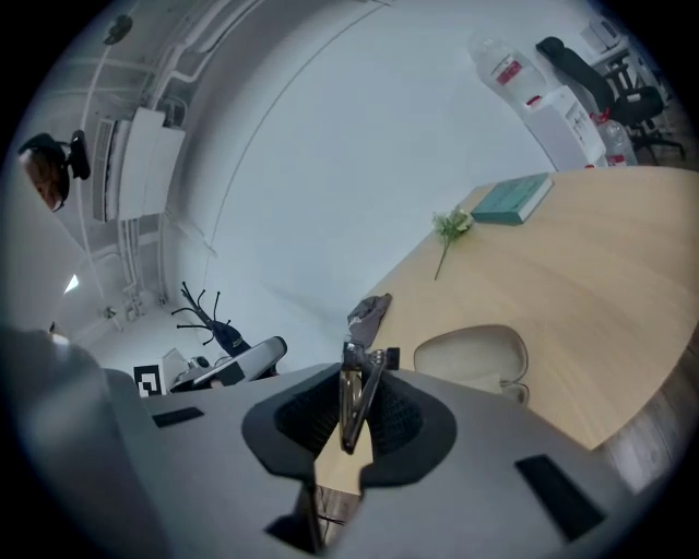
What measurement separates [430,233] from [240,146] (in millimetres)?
1678

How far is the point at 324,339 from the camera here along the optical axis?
60.43 inches

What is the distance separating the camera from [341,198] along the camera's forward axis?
1.039m

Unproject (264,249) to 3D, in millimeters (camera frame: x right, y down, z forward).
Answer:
(-744, -270, 1329)

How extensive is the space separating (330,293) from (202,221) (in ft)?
5.422

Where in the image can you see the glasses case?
(472,352)

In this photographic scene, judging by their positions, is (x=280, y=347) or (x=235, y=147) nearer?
(x=280, y=347)

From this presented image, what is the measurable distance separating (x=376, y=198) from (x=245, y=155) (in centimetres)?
117.8

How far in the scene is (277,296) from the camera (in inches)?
58.23

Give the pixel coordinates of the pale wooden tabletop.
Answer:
[589, 272]

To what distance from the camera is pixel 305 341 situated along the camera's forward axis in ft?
5.291

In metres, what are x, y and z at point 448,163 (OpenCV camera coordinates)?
(0.597, -0.721, 0.805)

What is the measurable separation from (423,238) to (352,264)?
20.55 inches

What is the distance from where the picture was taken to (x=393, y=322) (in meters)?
0.554

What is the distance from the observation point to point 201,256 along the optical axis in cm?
159.1

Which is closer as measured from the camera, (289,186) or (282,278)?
(289,186)

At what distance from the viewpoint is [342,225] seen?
1.106 metres

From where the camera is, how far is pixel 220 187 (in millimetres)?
1214

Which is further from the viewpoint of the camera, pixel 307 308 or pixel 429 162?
pixel 307 308
